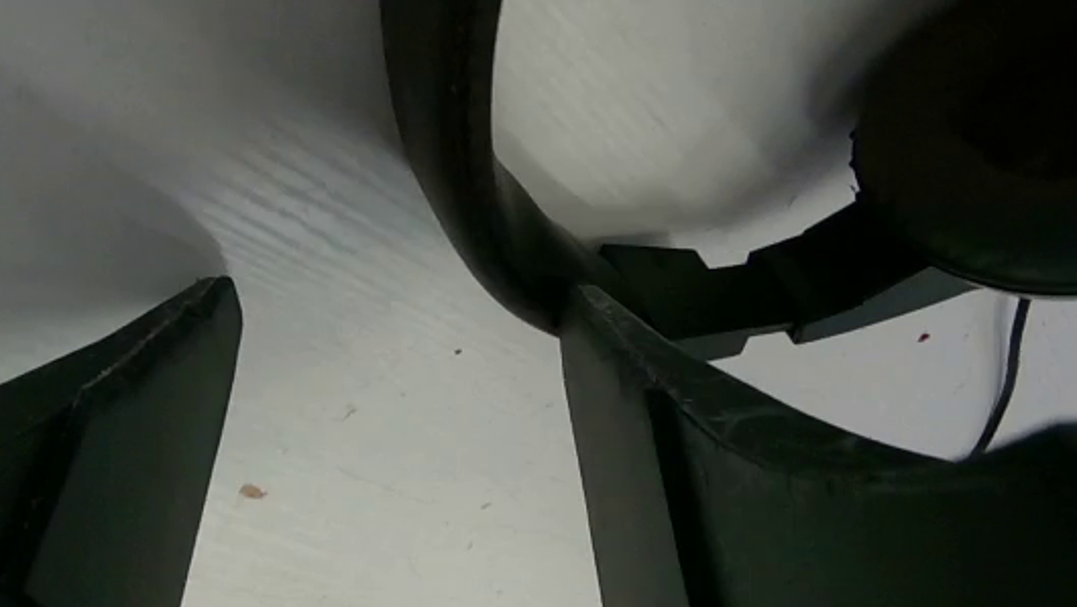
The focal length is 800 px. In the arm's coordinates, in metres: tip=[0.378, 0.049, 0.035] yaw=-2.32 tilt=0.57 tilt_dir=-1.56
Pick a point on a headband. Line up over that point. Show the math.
Headband: pixel (450, 21)
Going straight down, the gripper lands at: (364, 258)
Gap right in the image ≈ 0.002 m
Gap up in the image ≈ 0.057 m
Image right, in the arm's axes = (cos(yaw), sin(yaw)) = (cos(-2.32), sin(-2.32)) = (-0.681, -0.732)
Image up, in the arm's axes = (-sin(yaw), cos(yaw)) = (0.732, -0.681)
Move = gap right · image right + gap up · image up = 0.002 · (-0.681, -0.732) + 0.057 · (0.732, -0.681) = (0.040, -0.040) m
Target = tip + move = (0.378, 0.049) + (0.040, -0.040) = (0.418, 0.009) m
Distance to move = √(0.040² + (-0.040)²) = 0.057 m
Lined up to begin with (within 0.02 m)? 0.057 ≥ 0.02, so no
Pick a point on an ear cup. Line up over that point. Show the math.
Ear cup: pixel (990, 143)
Going straight down, the gripper lands at: (364, 258)
Gap right in the image ≈ 0.118 m
Gap up in the image ≈ 0.022 m
Image right, in the arm's axes = (cos(yaw), sin(yaw)) = (cos(-2.32), sin(-2.32)) = (-0.681, -0.732)
Image up, in the arm's axes = (-sin(yaw), cos(yaw)) = (0.732, -0.681)
Move = gap right · image right + gap up · image up = 0.118 · (-0.681, -0.732) + 0.022 · (0.732, -0.681) = (-0.064, -0.101) m
Target = tip + move = (0.378, 0.049) + (-0.064, -0.101) = (0.314, -0.052) m
Distance to move = √((-0.064)² + (-0.101)²) = 0.120 m
Lined up to begin with (within 0.02 m)? 0.120 ≥ 0.02, so no
